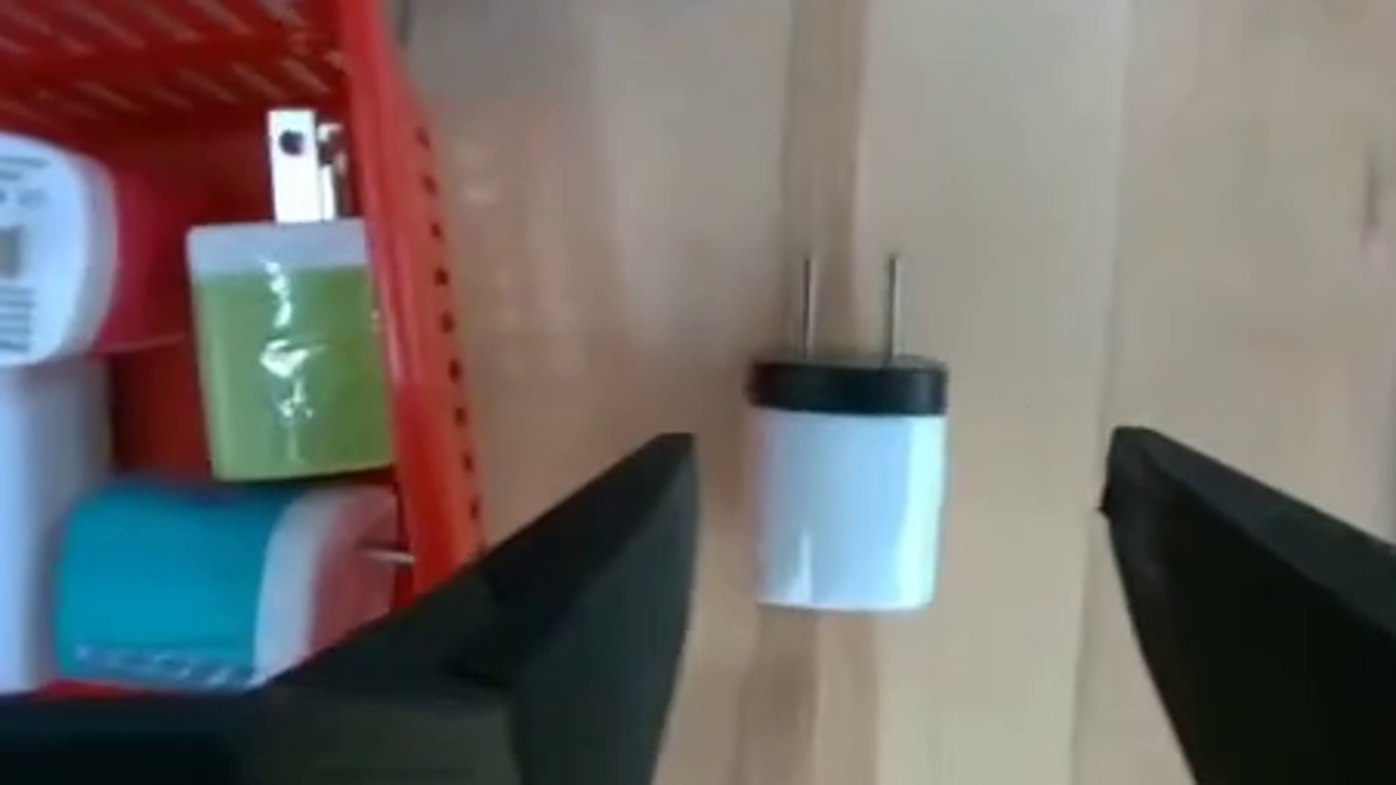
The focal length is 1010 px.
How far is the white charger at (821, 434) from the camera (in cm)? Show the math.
Physical span ≈ 2.8 cm
Endpoints: (752, 434), (946, 434)
Apparent span = 946 - 752 = 194 px
Distance = focal length · physical span / apparent span = 1010 · 2.8 / 194 = 14.6 cm
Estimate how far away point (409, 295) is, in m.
0.115
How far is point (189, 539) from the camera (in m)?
0.138
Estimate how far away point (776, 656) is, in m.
0.172
